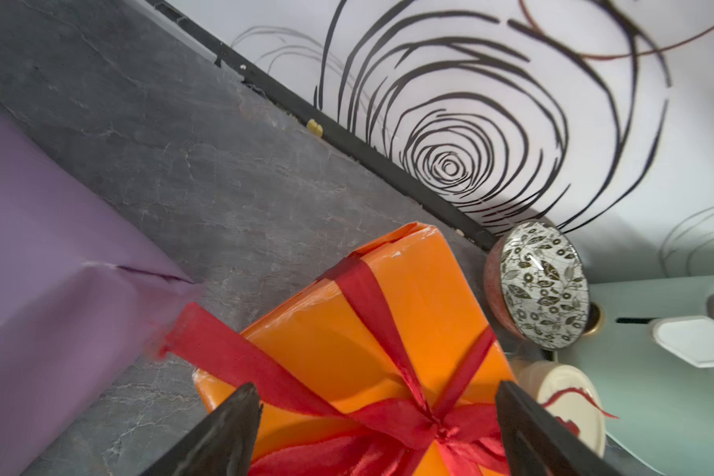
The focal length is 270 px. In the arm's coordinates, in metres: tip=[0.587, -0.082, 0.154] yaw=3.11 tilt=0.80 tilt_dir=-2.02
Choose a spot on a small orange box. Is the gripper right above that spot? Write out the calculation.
Small orange box: pixel (313, 334)
Spot straight below the gripper: (346, 371)
Gap right in the image ≈ -0.017 m
Gap up in the image ≈ 0.016 m
Image right, in the arm's axes = (cos(yaw), sin(yaw)) = (cos(3.11), sin(3.11)) = (-1.000, 0.032)
Image up, in the arm's axes = (-sin(yaw), cos(yaw)) = (-0.032, -1.000)
Move = gap right · image right + gap up · image up = -0.017 · (-1.000, 0.032) + 0.016 · (-0.032, -1.000) = (0.016, -0.017) m
Goal = tip + move = (0.587, -0.082) + (0.016, -0.017) = (0.603, -0.099) m
Length of the move = √(0.016² + (-0.017)²) = 0.023 m
Lined up (within 0.02 m)? 0.023 ≥ 0.02, so no
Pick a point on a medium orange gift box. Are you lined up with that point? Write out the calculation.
Medium orange gift box: pixel (374, 364)
Spot straight below the gripper: (346, 371)
Gap right in the image ≈ 0.013 m
Gap up in the image ≈ 0.002 m
Image right, in the arm's axes = (cos(yaw), sin(yaw)) = (cos(3.11), sin(3.11)) = (-1.000, 0.032)
Image up, in the arm's axes = (-sin(yaw), cos(yaw)) = (-0.032, -1.000)
Move = gap right · image right + gap up · image up = 0.013 · (-1.000, 0.032) + 0.002 · (-0.032, -1.000) = (-0.013, -0.002) m
Goal = tip + move = (0.587, -0.082) + (-0.013, -0.002) = (0.574, -0.084) m
Length of the move = √((-0.013)² + (-0.002)²) = 0.013 m
Lined up (within 0.02 m)? 0.013 < 0.02, so yes
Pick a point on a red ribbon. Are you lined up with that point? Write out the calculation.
Red ribbon: pixel (400, 425)
Spot straight below the gripper: (346, 371)
Gap right in the image ≈ 0.023 m
Gap up in the image ≈ -0.021 m
Image right, in the arm's axes = (cos(yaw), sin(yaw)) = (cos(3.11), sin(3.11)) = (-1.000, 0.032)
Image up, in the arm's axes = (-sin(yaw), cos(yaw)) = (-0.032, -1.000)
Move = gap right · image right + gap up · image up = 0.023 · (-1.000, 0.032) + (-0.021) · (-0.032, -1.000) = (-0.022, 0.022) m
Goal = tip + move = (0.587, -0.082) + (-0.022, 0.022) = (0.565, -0.060) m
Length of the move = √((-0.022)² + 0.022²) = 0.031 m
Lined up (within 0.02 m)? 0.031 ≥ 0.02, so no
